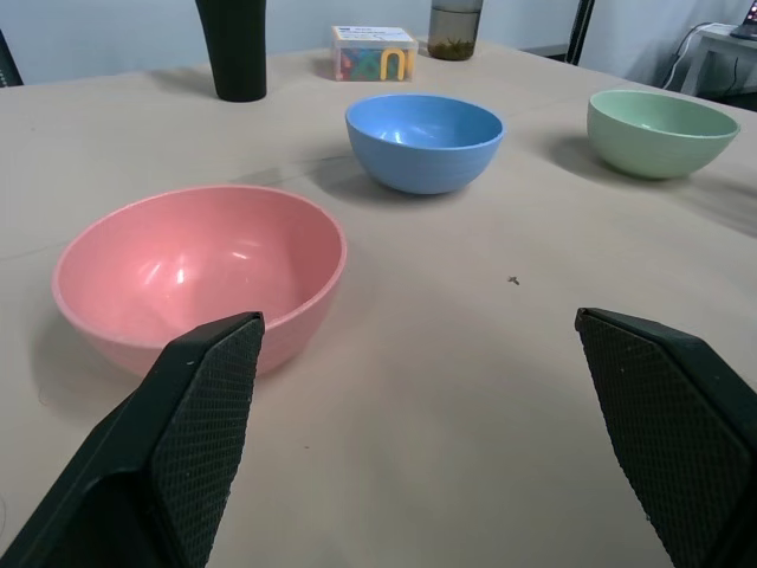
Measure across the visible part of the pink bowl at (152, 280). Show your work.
Real size ≈ 12.4 cm
Edge pixels: (52, 279), (337, 282)
Size in pixels = √((337 - 52)² + (282 - 279)²) = 285 px
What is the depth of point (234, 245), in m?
0.289
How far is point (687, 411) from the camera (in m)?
0.067
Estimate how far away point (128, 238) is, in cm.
25.5
